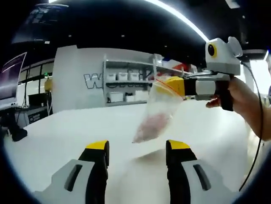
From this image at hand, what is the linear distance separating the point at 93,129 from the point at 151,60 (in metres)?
3.275

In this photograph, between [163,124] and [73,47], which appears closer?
[163,124]

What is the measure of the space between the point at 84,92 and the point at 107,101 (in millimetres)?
789

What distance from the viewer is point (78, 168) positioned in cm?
4.4

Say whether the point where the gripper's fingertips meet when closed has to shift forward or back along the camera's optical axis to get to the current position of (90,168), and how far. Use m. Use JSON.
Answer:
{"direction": "back", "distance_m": 0.076}

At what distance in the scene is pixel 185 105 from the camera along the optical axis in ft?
2.595

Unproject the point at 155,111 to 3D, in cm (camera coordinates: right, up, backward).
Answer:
(2.7, -1.3, -13.0)

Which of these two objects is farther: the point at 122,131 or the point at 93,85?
the point at 93,85

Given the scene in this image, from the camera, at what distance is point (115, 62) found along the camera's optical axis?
2243 mm

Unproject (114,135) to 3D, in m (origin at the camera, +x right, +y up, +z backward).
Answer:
(-0.072, -0.104, -0.260)

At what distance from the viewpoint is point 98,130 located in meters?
0.302

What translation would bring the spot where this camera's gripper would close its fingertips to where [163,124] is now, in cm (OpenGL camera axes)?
(4.3, 1.7, -0.7)

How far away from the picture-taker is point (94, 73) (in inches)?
96.85

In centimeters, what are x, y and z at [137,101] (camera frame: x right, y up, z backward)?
(0.6, 2.0, -259.0)

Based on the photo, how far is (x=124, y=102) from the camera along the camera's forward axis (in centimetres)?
242.6

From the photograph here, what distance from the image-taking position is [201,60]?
3.813m

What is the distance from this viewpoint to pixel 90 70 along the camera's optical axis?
2399 mm

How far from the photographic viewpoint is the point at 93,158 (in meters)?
0.063

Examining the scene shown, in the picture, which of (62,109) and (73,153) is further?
(62,109)

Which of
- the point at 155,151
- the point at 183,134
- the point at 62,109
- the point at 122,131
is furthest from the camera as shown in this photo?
the point at 62,109

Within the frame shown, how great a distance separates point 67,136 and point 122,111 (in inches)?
20.00

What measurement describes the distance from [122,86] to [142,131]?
2867 millimetres

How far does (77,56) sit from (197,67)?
19.512ft

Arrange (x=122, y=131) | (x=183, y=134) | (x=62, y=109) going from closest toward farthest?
(x=183, y=134) < (x=122, y=131) < (x=62, y=109)

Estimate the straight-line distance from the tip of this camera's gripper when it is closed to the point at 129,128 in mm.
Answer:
200

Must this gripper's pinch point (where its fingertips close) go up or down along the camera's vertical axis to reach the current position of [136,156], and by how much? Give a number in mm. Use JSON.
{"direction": "down", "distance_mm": 59}

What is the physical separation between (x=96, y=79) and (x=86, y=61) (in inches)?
27.49
